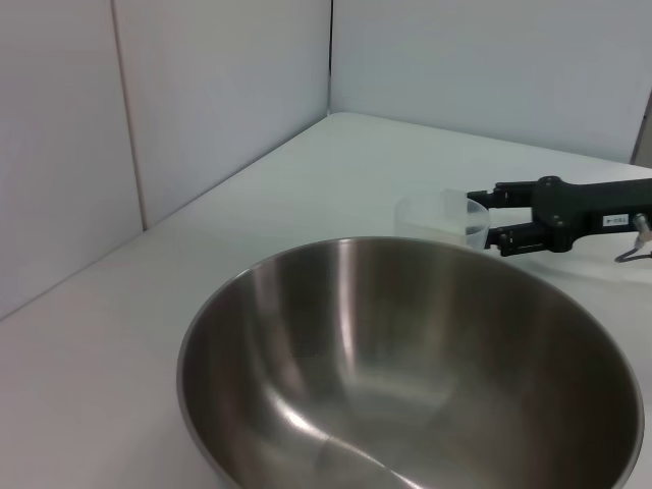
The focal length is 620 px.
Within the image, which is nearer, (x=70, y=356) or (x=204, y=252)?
(x=70, y=356)

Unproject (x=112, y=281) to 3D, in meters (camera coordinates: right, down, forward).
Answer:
(-0.168, 0.028, 0.509)

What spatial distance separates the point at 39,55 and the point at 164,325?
8.15 inches

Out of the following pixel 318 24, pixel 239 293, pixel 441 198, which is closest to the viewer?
pixel 239 293

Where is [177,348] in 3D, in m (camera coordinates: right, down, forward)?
(-0.100, 0.072, 0.441)

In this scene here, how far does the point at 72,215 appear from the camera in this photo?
496mm

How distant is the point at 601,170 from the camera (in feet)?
2.314

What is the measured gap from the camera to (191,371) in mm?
306

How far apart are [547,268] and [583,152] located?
28.3cm

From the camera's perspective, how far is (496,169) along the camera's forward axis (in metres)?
0.705

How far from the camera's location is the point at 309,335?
0.404 metres

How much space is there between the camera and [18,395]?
40.1cm

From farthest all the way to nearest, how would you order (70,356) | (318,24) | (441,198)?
(318,24)
(441,198)
(70,356)

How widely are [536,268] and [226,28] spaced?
0.366m

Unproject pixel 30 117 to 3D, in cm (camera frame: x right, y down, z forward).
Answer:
(-20.1, -9.0, 43.6)

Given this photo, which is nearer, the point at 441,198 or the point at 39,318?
the point at 39,318

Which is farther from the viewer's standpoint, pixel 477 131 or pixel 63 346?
pixel 477 131

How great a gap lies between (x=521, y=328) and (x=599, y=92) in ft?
1.487

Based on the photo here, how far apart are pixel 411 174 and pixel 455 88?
6.56 inches

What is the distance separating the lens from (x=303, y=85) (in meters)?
0.781

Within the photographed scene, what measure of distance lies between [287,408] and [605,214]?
27.9 centimetres

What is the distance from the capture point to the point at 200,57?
58.1 cm

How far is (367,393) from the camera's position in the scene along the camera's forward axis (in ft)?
1.313
